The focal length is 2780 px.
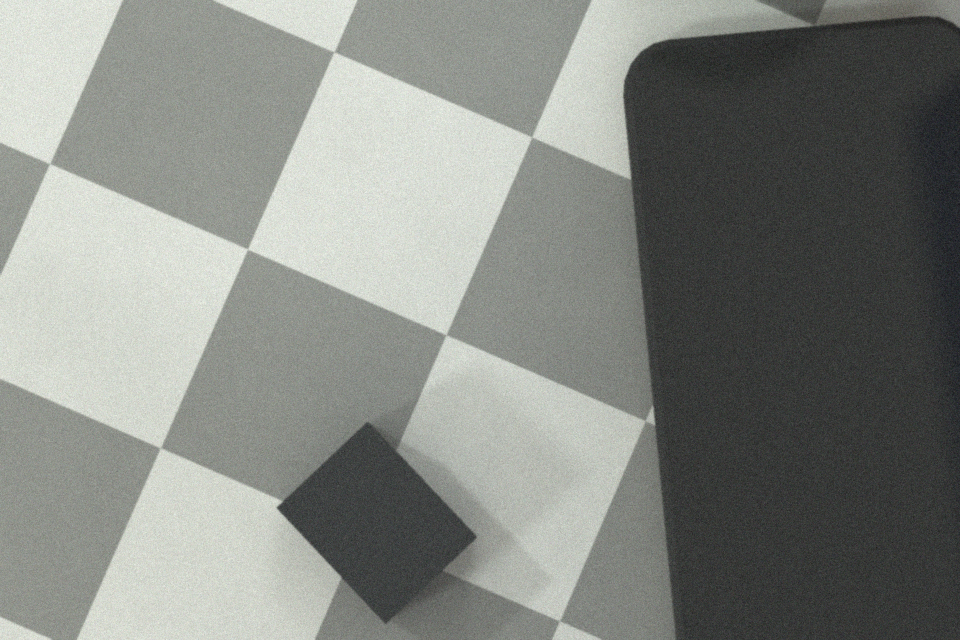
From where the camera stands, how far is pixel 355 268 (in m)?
0.589

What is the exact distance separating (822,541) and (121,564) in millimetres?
147

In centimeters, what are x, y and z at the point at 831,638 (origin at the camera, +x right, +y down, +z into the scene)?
(7.3, 6.6, 57.7)

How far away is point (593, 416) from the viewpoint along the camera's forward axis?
588mm

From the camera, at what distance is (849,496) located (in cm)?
57.9

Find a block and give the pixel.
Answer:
(376, 522)

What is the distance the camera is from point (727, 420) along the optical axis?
0.580 m

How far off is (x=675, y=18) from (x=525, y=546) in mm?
117

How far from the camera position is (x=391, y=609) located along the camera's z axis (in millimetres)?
567

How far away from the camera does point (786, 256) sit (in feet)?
1.908

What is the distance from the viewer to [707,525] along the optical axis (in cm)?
57.8

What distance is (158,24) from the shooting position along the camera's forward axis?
1.944 feet

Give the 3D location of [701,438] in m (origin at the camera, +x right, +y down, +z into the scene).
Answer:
(0.046, 0.025, 0.579)

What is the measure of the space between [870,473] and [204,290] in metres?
0.145

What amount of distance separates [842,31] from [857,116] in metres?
0.018
